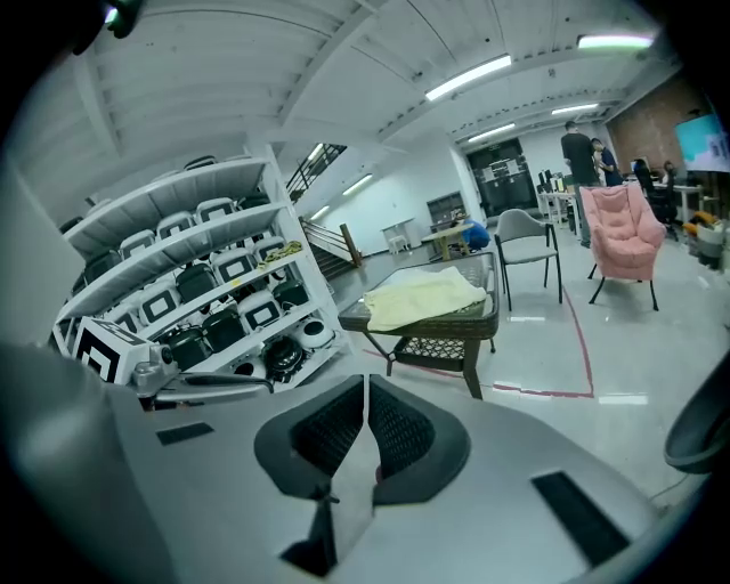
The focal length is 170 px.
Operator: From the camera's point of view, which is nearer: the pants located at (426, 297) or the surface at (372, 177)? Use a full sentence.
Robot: The pants located at (426, 297) and the surface at (372, 177) differ in depth, and the closer of them is the pants located at (426, 297).
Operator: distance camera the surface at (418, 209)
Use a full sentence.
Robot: The z-distance from the camera to the surface at (418, 209) is 13.6 feet.
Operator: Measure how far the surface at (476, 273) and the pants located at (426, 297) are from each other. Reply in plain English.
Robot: Straight-line distance, the surface at (476, 273) to the pants located at (426, 297): 0.9 feet.
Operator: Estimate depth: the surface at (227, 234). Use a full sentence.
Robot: The distance from the camera to the surface at (227, 234) comes out to 3.9 feet.
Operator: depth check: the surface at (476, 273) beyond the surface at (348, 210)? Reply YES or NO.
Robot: NO
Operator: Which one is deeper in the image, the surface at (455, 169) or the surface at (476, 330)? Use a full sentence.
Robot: For the surface at (476, 330) versus the surface at (455, 169), the deeper object is the surface at (455, 169).
